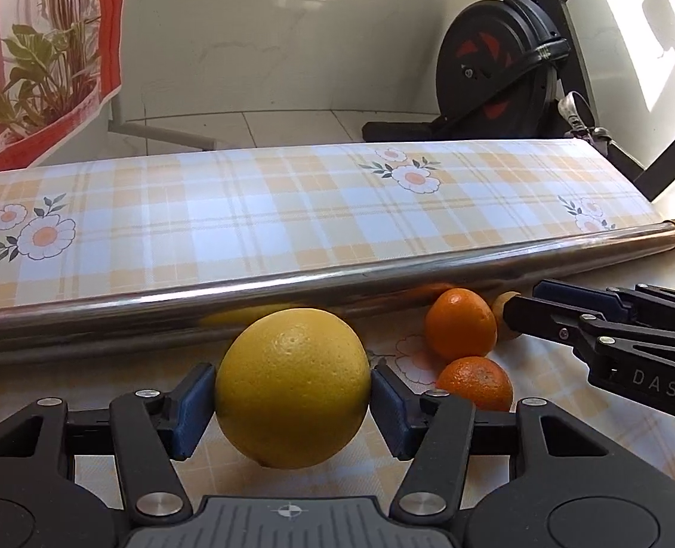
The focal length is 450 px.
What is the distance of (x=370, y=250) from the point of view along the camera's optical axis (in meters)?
0.276

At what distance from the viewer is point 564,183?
0.401 meters

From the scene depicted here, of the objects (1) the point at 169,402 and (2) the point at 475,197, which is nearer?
(1) the point at 169,402

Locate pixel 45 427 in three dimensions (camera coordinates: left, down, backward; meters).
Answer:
(0.058, 0.032, -0.073)

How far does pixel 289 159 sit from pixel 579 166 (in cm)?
33.5

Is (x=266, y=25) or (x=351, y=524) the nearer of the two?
(x=351, y=524)

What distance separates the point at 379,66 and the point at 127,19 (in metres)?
0.795

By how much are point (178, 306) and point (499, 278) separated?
0.588 ft

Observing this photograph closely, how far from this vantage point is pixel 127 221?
25.1 centimetres

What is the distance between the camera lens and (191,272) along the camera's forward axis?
9.23 inches

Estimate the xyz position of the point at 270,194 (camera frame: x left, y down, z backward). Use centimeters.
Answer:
(4.5, -5.3, -29.5)

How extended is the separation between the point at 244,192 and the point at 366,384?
192mm

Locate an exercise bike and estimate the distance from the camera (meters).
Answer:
(508, 67), 0.983 meters

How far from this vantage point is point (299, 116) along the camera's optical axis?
1335mm

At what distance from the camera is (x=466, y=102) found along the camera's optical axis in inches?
45.93

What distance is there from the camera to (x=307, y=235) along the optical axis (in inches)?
10.79

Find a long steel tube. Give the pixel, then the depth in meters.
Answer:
(240, 300), 0.196 meters

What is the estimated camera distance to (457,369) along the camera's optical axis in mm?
195

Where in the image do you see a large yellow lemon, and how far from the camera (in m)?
[293, 389], 0.126 m

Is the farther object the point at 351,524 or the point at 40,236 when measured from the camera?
the point at 40,236
